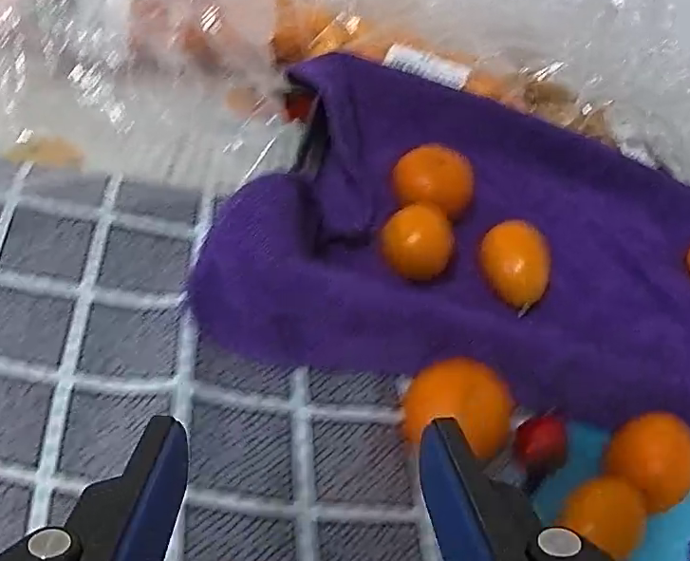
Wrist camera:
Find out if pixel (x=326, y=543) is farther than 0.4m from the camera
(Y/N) N
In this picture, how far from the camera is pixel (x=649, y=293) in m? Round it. 0.31
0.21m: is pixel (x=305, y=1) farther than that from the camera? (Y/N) Y
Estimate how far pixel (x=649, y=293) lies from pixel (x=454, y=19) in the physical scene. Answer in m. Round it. 0.24
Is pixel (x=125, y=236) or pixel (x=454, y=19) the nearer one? pixel (x=125, y=236)
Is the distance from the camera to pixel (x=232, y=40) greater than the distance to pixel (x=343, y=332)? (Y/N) Y
